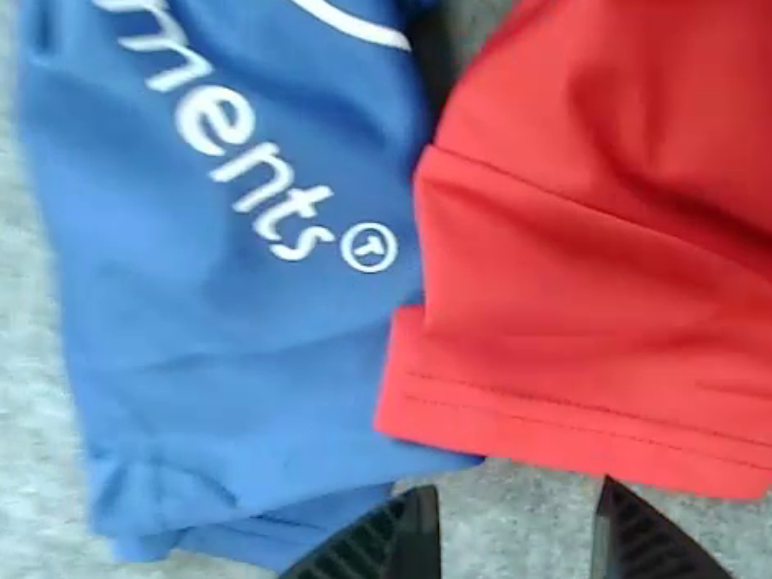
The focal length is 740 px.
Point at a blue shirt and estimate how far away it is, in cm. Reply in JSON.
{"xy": [208, 281], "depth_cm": 17.6}
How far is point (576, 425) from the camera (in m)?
0.190
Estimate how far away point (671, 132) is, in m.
0.157
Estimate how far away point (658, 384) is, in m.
0.184
